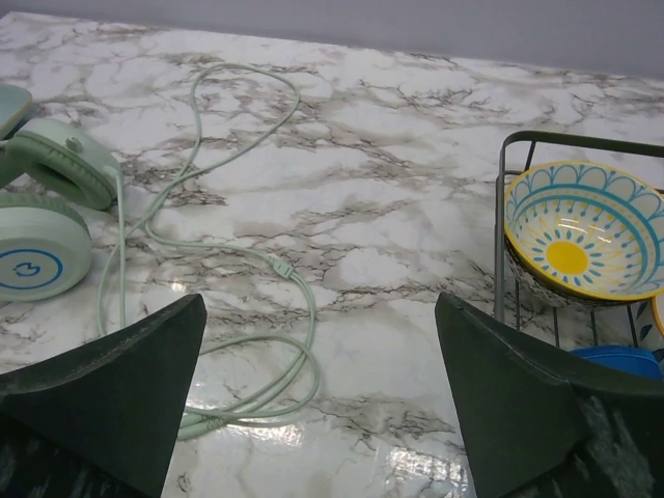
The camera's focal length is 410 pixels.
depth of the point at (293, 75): 56.7 centimeters
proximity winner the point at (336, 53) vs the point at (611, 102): The point at (611, 102)
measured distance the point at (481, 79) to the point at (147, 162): 44.4 centimeters
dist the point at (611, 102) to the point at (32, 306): 69.2 centimeters
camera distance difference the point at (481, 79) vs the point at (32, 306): 16.6 centimeters
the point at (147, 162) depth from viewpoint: 48.1 centimeters
